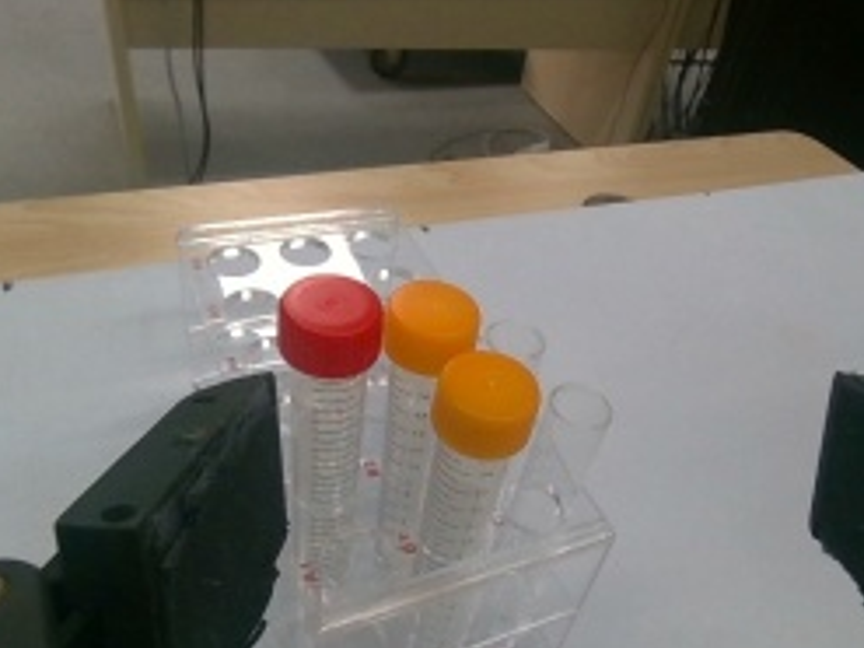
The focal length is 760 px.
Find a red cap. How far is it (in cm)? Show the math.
Location: (330, 313)
Endpoints: (278, 327), (379, 327)
Size in pixels = 379 − 278 = 101 px
Actual size ≈ 2.0 cm
Distance = focal length × actual size / size in pixels = 760 × 2.0 / 101 = 15.0 cm
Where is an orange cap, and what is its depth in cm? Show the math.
Location: (484, 401)
Endpoints: (472, 452), (500, 355)
Size in pixels = √((500 − 472)² + (452 − 355)²) = 101 px
Actual size ≈ 2.1 cm
Distance = focal length × actual size / size in pixels = 760 × 2.1 / 101 = 15.8 cm
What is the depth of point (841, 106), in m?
1.219
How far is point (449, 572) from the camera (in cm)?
17.5
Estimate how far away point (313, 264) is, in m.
0.254
